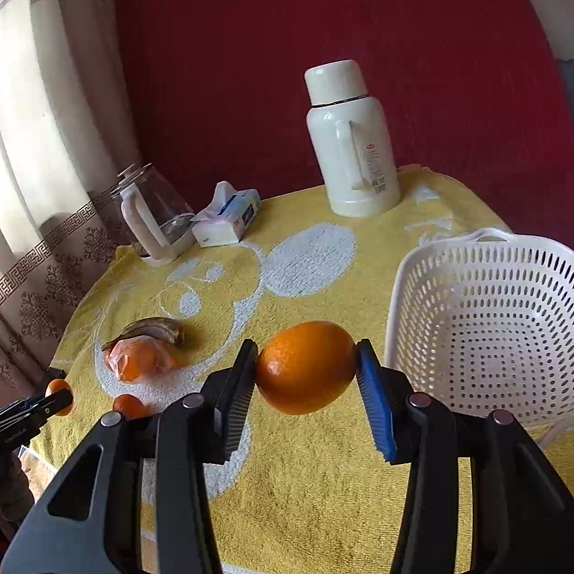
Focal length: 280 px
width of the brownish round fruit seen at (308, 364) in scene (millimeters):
43
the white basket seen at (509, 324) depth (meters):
0.208
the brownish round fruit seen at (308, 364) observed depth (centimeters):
10.3
